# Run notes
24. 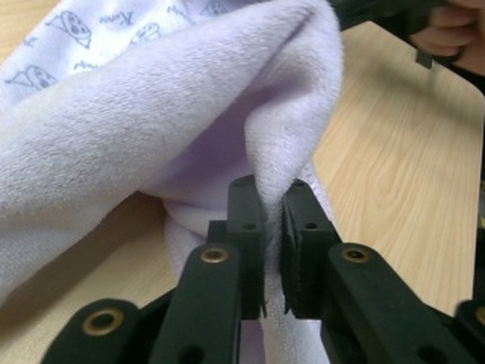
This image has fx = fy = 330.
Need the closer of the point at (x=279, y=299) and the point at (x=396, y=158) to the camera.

The point at (x=279, y=299)

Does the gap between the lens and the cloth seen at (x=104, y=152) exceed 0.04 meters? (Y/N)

Y

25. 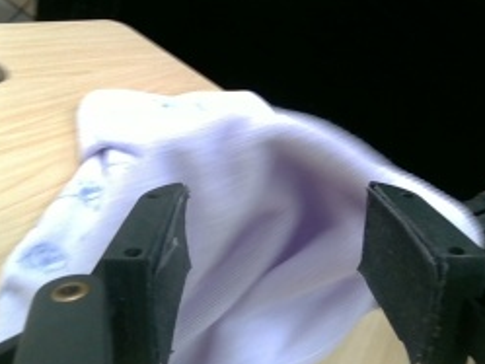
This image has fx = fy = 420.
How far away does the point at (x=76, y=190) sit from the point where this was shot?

0.295 meters

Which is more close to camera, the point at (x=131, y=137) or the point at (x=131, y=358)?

The point at (x=131, y=358)

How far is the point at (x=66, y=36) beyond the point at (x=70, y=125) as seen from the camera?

0.125 meters

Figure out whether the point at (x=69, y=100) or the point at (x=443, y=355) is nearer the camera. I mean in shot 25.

The point at (x=443, y=355)

